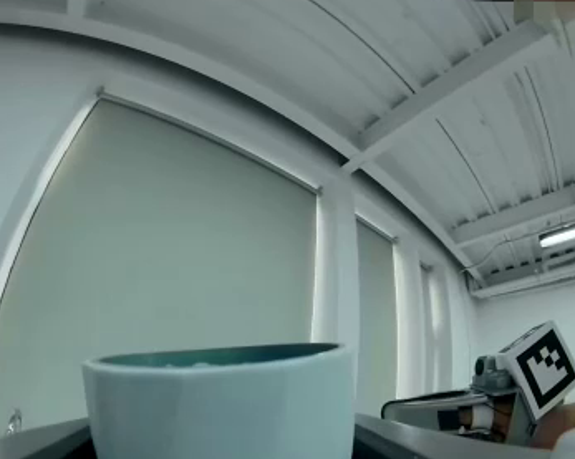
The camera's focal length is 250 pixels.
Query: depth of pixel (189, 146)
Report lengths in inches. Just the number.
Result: 53.1
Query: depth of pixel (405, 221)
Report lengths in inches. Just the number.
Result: 91.5
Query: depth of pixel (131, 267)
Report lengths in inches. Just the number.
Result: 35.1
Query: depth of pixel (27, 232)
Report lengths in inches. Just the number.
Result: 26.3
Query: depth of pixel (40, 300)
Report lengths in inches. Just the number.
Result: 24.0
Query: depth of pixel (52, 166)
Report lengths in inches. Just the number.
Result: 32.3
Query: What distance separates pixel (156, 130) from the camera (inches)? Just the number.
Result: 49.4
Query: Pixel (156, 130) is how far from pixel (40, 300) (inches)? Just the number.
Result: 41.0
